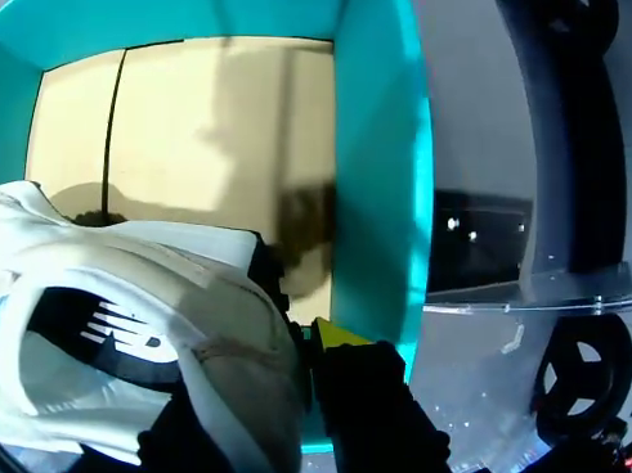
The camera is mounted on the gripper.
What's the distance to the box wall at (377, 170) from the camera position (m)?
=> 0.135 m.
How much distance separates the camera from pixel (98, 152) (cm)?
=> 18.8 cm.
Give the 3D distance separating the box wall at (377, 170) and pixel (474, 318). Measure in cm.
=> 24.9 cm.
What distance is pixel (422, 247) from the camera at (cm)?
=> 9.9 cm.
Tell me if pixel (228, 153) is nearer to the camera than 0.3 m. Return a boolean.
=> True
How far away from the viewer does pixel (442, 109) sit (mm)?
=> 242 mm.
